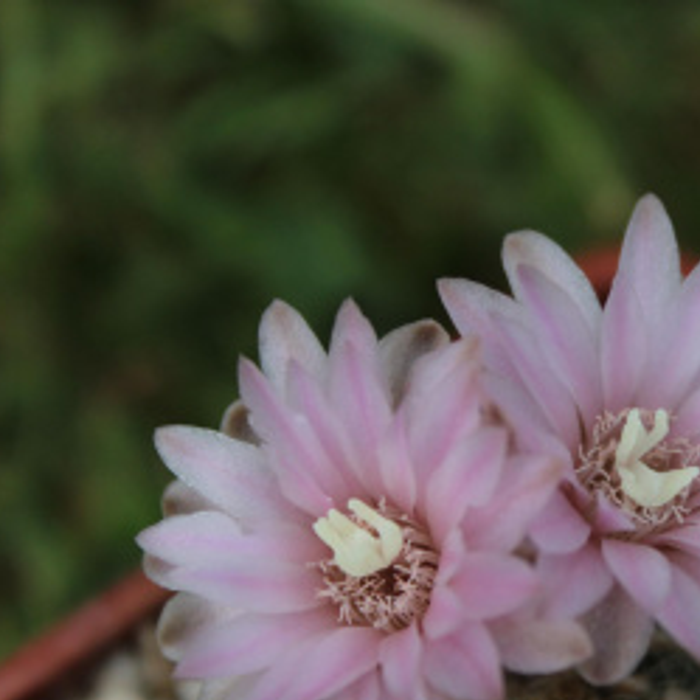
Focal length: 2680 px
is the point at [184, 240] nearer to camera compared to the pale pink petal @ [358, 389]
Nope
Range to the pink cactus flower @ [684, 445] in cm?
17.0 cm
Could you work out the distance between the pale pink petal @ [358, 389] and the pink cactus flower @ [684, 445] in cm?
2.2 cm
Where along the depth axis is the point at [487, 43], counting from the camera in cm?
26.0 cm
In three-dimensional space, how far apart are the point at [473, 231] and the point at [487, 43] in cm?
1.9 cm
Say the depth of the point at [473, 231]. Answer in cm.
26.6 cm
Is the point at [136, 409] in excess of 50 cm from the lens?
Nope
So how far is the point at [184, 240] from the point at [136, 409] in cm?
1.7 cm
